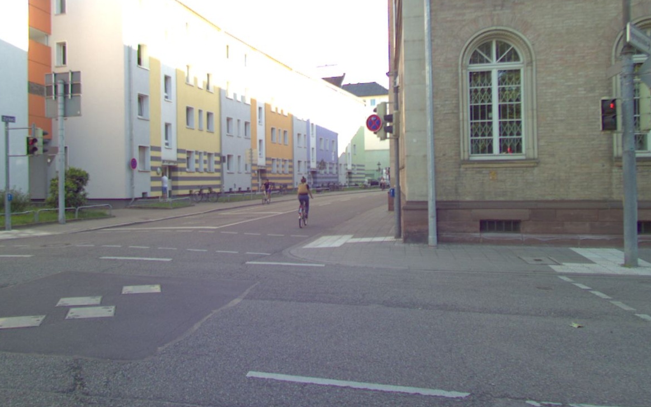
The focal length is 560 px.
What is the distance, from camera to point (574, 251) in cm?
1192

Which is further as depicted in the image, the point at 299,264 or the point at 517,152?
the point at 517,152

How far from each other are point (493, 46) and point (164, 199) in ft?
77.3

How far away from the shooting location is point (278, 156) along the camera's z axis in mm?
51884

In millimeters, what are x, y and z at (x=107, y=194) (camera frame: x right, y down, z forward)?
(-11263, -424, 27715)

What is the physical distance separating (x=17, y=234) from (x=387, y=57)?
16507 millimetres

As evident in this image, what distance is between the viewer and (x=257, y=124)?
154 ft

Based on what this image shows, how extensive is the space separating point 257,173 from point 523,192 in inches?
1459

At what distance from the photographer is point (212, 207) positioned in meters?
31.9

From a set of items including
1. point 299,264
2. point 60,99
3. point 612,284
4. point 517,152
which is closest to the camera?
point 612,284

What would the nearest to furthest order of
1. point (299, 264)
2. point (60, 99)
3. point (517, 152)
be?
point (299, 264)
point (517, 152)
point (60, 99)

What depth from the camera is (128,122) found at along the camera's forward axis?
2780 centimetres

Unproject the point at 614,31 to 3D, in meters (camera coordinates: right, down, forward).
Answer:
(5.91, -3.48, 12.14)

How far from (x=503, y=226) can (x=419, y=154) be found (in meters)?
2.35

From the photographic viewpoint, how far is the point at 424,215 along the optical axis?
12.6 m

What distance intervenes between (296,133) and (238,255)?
45949mm

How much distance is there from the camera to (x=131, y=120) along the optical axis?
28024 mm

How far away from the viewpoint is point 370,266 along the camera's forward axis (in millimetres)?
10280

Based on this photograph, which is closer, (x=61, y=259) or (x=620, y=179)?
(x=61, y=259)

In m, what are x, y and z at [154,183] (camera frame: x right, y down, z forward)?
(-9.65, -1.06, 30.40)

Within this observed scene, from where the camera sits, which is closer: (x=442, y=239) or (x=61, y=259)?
(x=61, y=259)

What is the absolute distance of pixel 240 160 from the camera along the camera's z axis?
43.5m

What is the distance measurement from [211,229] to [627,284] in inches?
484
